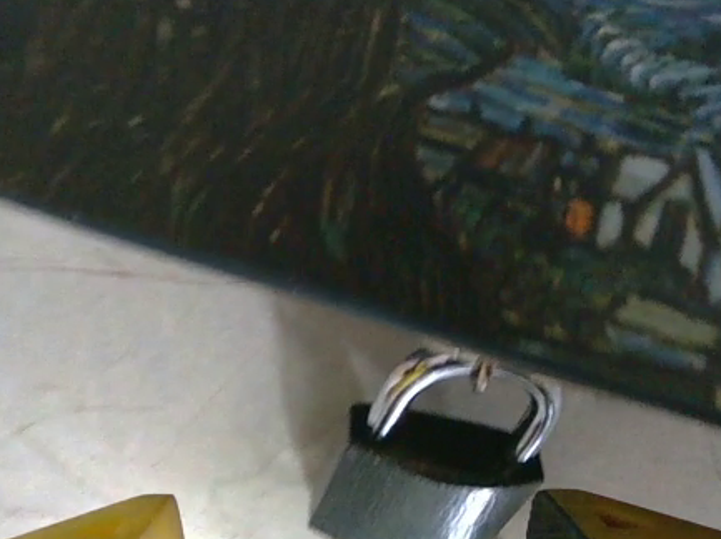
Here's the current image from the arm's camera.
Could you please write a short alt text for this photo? Silvery padlock beside a dark painted item
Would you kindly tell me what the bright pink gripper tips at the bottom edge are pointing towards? The tips are yellow, not pink; they point towards the padlock.
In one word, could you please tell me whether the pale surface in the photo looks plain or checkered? Plain
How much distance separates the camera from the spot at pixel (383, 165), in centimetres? 5.6
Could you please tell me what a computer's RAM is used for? Temporarily holding data in active use
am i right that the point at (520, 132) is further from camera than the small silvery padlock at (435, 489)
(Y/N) N
